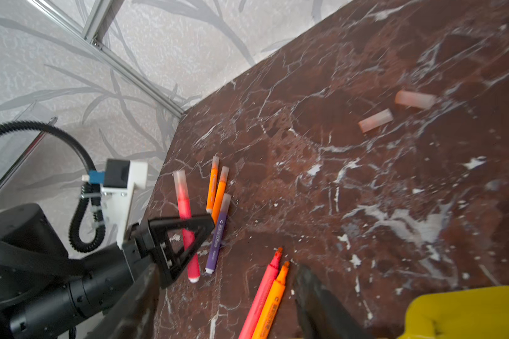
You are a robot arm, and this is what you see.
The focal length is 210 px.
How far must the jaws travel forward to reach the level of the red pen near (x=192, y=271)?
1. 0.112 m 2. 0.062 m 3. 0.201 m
1
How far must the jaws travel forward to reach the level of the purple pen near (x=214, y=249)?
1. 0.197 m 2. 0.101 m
1
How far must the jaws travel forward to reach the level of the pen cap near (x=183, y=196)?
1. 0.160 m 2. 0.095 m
1
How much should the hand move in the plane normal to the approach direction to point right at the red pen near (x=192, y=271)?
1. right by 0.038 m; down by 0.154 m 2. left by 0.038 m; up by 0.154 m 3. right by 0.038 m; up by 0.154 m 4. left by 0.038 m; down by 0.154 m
4
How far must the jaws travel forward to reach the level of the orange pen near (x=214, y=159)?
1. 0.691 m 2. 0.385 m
2
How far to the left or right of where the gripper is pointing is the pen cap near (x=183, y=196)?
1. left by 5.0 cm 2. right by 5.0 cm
1
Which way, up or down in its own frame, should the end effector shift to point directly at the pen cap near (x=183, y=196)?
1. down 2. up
1
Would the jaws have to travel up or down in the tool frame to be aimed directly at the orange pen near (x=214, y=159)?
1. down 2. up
1
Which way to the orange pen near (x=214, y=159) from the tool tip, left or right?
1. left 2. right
1
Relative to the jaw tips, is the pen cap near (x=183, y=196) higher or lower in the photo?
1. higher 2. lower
1
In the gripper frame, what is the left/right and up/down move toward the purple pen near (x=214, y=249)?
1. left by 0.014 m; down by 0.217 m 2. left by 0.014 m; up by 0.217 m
1
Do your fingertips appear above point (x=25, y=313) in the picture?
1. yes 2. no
1
